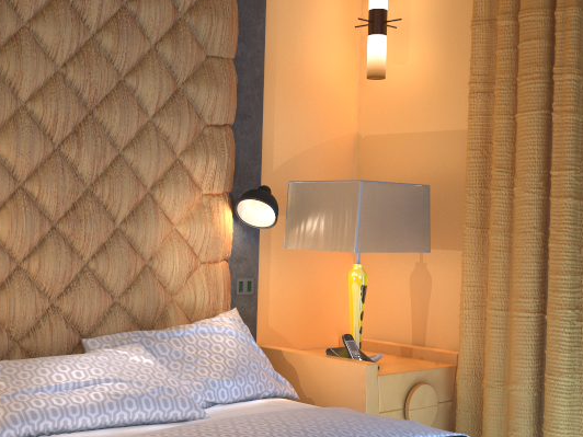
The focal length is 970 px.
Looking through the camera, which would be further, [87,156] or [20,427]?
[87,156]

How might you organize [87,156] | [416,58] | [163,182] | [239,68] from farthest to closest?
[416,58]
[239,68]
[163,182]
[87,156]

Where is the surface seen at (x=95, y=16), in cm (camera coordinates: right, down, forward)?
(-75, -77, 369)

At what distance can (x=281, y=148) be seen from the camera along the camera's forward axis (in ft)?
14.9

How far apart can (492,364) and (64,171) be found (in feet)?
6.28

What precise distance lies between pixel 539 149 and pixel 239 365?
4.84 feet

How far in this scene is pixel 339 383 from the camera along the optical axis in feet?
13.2

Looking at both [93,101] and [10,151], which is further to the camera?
[93,101]

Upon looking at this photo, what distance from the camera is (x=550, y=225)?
12.9 feet

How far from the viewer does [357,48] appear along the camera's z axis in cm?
491

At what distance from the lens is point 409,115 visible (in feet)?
15.4

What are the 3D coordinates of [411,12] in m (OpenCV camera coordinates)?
(0.57, -0.98, 4.70)

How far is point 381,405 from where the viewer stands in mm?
4001

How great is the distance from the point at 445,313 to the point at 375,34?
1.33 m

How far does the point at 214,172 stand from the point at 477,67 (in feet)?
3.93

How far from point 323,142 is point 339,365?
3.97 ft

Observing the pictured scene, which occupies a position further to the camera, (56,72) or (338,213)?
(338,213)

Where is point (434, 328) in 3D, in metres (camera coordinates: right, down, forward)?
(0.66, 0.51, 4.56)

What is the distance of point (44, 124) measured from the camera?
355 centimetres

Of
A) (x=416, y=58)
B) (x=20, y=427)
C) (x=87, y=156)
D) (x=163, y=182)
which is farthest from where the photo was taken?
(x=416, y=58)

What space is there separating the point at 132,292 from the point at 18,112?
2.80 ft

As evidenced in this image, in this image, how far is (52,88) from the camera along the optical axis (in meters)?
3.56

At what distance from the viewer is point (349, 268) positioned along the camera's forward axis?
193 inches
